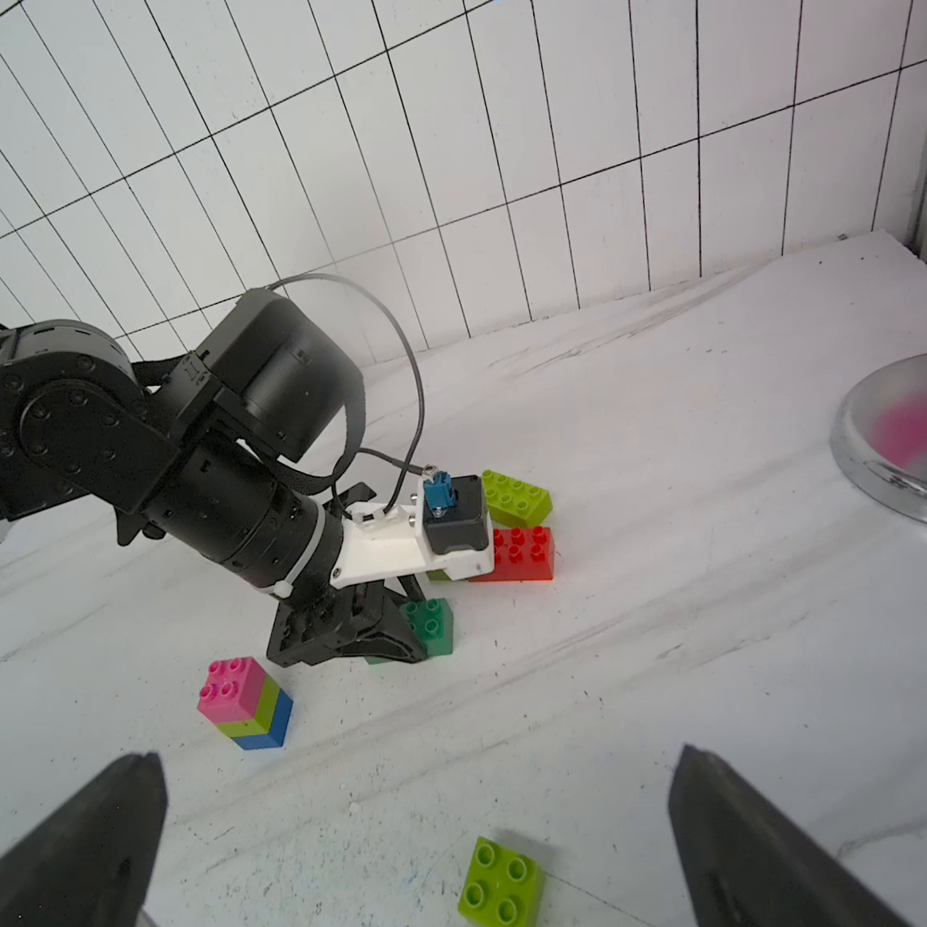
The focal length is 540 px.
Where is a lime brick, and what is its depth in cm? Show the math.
Position in the image: (501, 893)
Edge pixels: (465, 883), (539, 905)
Size in the image = √((539 - 465)² + (905 - 883)²) = 77 px
Physical size ≈ 3.5 cm
Depth = focal length × physical size / size in the image = 540 × 3.5 / 77 = 24.5 cm
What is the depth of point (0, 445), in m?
0.220
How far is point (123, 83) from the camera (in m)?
0.569
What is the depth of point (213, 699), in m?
0.346
